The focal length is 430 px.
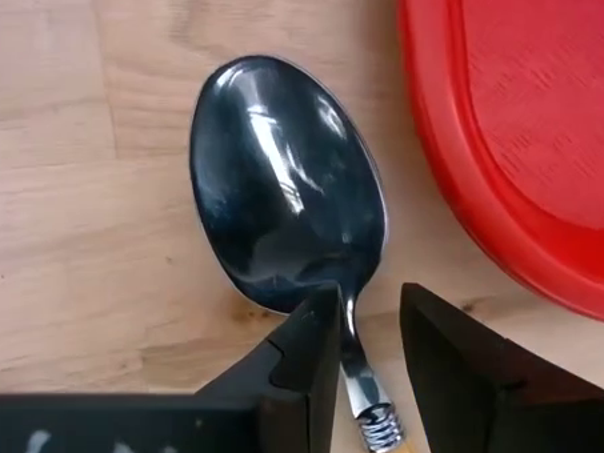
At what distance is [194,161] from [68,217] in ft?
0.110

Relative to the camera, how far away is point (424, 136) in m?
0.094

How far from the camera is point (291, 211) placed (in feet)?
0.324

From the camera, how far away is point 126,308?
0.108 meters

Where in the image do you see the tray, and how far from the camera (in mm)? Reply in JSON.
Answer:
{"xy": [588, 135], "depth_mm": 105}

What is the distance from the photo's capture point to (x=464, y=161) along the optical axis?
0.092m

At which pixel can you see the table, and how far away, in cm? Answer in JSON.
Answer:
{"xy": [15, 228], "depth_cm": 10.4}

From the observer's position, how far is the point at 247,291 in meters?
0.103

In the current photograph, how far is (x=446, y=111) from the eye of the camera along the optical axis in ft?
0.300

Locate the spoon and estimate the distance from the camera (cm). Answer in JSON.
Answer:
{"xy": [292, 221], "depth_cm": 9.9}

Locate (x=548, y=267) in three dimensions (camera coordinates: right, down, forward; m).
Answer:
(0.057, 0.009, 0.097)

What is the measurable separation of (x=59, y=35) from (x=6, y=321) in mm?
69

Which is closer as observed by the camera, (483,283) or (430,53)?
(430,53)

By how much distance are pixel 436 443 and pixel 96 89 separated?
0.103m

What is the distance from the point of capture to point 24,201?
104 mm

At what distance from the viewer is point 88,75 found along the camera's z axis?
100 mm

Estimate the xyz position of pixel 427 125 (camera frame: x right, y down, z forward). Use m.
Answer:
(0.027, -0.022, 0.093)

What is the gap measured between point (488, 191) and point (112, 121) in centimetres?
8.7
